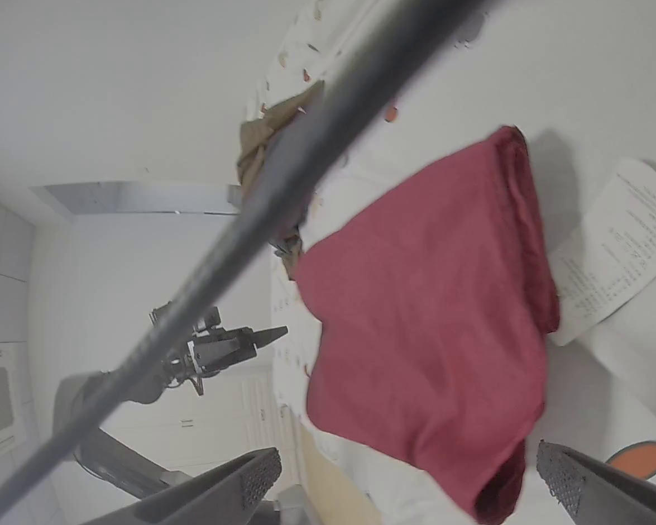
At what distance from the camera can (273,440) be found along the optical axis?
248.7 cm

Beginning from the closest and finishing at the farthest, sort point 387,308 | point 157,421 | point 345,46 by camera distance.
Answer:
point 387,308 < point 345,46 < point 157,421

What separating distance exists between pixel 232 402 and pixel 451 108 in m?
2.896

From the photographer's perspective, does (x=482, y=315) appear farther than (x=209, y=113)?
No

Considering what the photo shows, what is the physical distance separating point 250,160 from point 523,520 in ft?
2.763

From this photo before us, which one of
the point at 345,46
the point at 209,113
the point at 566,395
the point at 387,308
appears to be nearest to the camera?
the point at 566,395

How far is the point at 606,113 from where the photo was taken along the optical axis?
0.099 metres

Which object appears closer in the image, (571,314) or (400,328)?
(571,314)

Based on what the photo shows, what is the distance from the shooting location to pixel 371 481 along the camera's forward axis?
1.065ft

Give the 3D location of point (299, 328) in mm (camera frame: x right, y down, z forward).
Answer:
(-74, 162, 723)

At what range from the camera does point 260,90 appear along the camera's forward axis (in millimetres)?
1201

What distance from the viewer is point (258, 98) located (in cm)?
123.4

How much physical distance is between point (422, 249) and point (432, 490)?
222 millimetres

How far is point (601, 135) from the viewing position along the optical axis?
0.335ft

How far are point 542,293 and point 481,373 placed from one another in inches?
2.19

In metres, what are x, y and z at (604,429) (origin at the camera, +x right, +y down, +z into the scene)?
(0.130, 0.078, 0.082)

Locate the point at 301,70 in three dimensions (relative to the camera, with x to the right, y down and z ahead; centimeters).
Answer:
(-11.1, -59.7, 86.2)

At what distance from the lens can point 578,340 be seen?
0.350 ft

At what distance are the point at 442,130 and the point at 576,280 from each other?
0.585 feet

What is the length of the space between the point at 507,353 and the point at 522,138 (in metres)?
0.118

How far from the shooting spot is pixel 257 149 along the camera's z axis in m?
0.733

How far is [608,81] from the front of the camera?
0.095m

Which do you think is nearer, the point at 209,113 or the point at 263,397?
the point at 209,113
